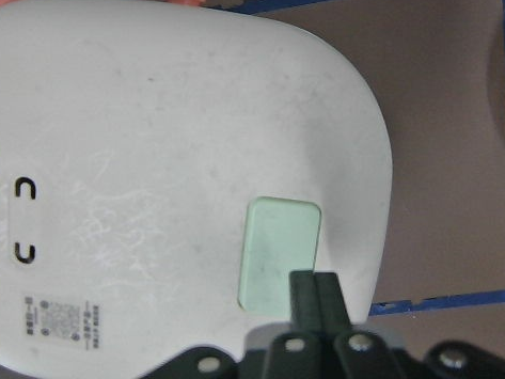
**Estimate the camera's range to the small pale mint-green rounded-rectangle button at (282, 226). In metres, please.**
0.173 meters

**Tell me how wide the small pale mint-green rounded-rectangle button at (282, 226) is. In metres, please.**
0.026 meters

